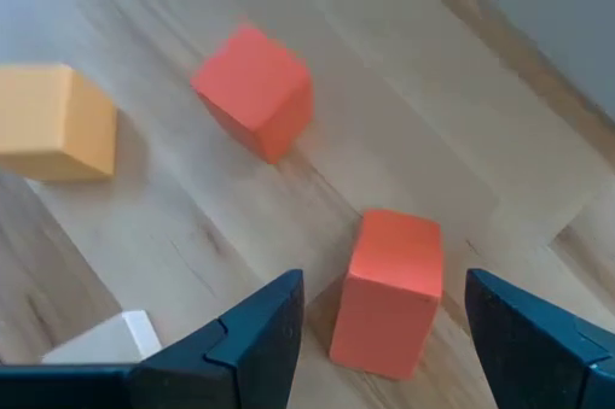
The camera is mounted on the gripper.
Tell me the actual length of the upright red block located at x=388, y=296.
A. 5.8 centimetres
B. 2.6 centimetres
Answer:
A
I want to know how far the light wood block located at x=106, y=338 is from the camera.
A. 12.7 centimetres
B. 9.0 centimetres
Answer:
A
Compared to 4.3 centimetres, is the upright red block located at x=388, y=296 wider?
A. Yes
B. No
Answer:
B
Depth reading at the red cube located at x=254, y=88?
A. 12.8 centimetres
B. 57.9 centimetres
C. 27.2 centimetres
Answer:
A
